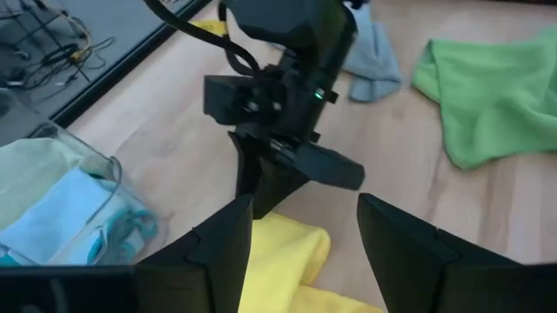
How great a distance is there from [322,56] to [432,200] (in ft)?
0.588

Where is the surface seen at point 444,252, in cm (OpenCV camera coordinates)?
(3.7, 2.1, 6.2)

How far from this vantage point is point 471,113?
0.316 meters

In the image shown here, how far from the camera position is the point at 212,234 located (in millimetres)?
72

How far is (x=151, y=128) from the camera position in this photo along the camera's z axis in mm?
393

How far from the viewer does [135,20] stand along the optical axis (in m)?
2.452

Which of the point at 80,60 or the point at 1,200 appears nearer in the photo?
the point at 1,200

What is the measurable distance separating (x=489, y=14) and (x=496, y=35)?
0.057 meters

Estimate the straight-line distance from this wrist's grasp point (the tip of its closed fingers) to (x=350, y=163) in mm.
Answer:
107

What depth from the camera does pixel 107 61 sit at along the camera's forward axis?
2.132m

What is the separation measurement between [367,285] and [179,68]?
423mm

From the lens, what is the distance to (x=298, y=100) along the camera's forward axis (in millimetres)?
237

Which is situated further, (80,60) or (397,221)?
(80,60)

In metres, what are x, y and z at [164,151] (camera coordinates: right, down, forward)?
(-0.151, -0.009, 0.364)

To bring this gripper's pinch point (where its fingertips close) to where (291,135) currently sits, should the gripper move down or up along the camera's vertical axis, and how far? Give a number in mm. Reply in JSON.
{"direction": "up", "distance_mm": 39}

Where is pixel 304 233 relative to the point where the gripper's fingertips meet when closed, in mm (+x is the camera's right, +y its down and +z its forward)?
(12, 51, 156)

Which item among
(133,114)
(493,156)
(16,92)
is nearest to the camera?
(493,156)

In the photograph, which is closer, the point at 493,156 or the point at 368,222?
the point at 368,222

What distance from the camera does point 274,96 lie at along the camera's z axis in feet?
0.731

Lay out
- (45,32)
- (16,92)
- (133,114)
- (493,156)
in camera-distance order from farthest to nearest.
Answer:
(45,32)
(16,92)
(133,114)
(493,156)

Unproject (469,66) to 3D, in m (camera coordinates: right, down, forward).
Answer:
(0.242, -0.119, 0.357)

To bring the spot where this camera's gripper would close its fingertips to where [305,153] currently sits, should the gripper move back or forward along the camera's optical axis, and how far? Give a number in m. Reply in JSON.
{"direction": "forward", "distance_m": 0.099}

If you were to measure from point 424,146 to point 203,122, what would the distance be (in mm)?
279

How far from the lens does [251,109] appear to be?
215 mm

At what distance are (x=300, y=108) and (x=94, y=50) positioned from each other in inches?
105.44

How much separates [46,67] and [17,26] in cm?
72.9

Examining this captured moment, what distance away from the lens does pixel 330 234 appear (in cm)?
27.3
